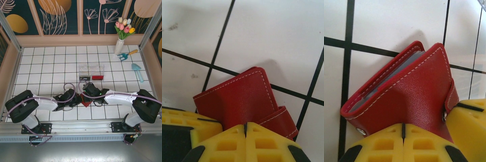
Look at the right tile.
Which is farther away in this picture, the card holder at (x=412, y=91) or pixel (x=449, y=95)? pixel (x=449, y=95)
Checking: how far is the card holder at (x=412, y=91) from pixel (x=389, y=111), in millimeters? around 19 mm
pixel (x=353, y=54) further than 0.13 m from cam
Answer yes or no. no
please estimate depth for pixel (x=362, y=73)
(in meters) around 0.080 m
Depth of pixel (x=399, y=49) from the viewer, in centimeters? around 9.9 cm
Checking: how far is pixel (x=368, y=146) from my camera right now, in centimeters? around 6.3 cm
